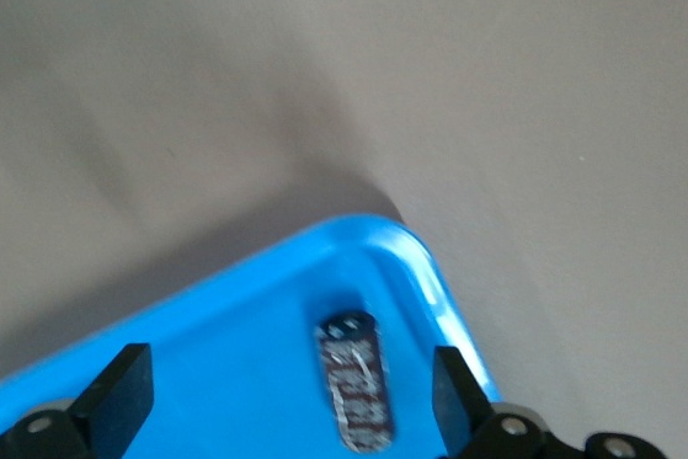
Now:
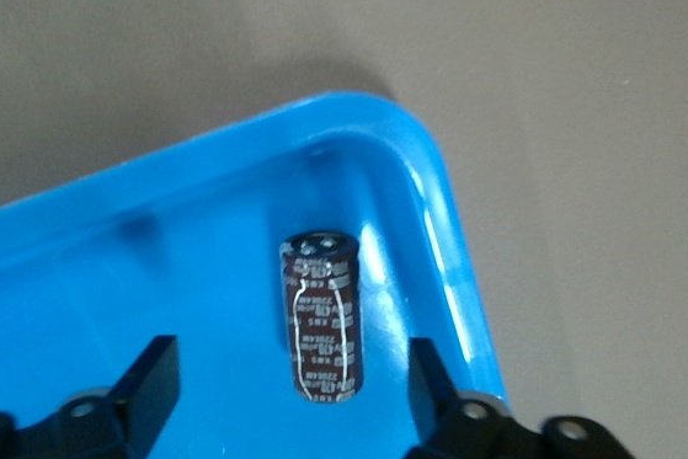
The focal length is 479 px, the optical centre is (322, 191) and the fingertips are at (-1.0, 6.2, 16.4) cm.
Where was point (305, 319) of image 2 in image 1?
[341, 387]
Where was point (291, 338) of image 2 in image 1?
[332, 403]
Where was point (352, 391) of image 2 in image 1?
[390, 442]
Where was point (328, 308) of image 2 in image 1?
[356, 377]
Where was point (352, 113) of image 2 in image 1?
[355, 229]
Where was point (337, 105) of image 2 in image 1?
[343, 224]
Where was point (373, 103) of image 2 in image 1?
[370, 220]
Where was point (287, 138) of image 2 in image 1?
[308, 252]
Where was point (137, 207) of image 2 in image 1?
[201, 317]
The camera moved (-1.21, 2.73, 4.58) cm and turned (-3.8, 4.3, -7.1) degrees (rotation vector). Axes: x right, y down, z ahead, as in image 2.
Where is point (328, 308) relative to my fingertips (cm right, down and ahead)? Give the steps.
Match in image 1: (356, 377)
Lens distortion: small
Without the rotation = (356, 377) rotated by (3.8, -4.3, 7.1) degrees = (299, 342)
Parallax in y = 342 - 308 = 34 px
Pixels from centre = 342 - 191 = 151 px
Depth = (focal length * move down - pixels from centre * move ahead) / parallax = (479 * 2.73 - 151 * 4.58) / 34 = (1307.67 - 691.58) / 34 = 616.09 / 34 = 18.1 cm
Right of the camera = (x - centre x) * depth / focal length = (328 - 322) * 18.1 / 479 = 0.2 cm
Down from the camera = (y - centre y) * depth / focal length = (308 - 191) * 18.1 / 479 = 4.4 cm
Offset = (right, down, depth) - fingertips = (0.2, 4.4, 18.1) - (-1.0, 6.2, 16.4) = (1.2, -1.8, 1.7) cm
If I closed now, would that point be between the fingertips? no
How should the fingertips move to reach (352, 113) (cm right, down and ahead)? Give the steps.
Match in image 1: (355, 229)
Lens distortion: small
Without the rotation = (355, 229) rotated by (3.8, -4.3, 7.1) degrees = (316, 199)
Parallax in y = 199 - 113 = 86 px
Pixels from centre = 199 - 191 = 8 px
Depth = (focal length * move down - pixels from centre * move ahead) / parallax = (479 * 2.73 - 8 * 4.58) / 86 = (1307.67 - 36.64) / 86 = 1271.03 / 86 = 14.8 cm
Right of the camera = (x - centre x) * depth / focal length = (352 - 322) * 14.8 / 479 = 0.9 cm
Down from the camera = (y - centre y) * depth / focal length = (113 - 191) * 14.8 / 479 = -2.4 cm
Offset = (right, down, depth) - fingertips = (0.9, -2.4, 14.8) - (-1.0, 6.2, 16.4) = (1.9, -8.6, -1.6) cm
If I closed now, would that point be between the fingertips? no
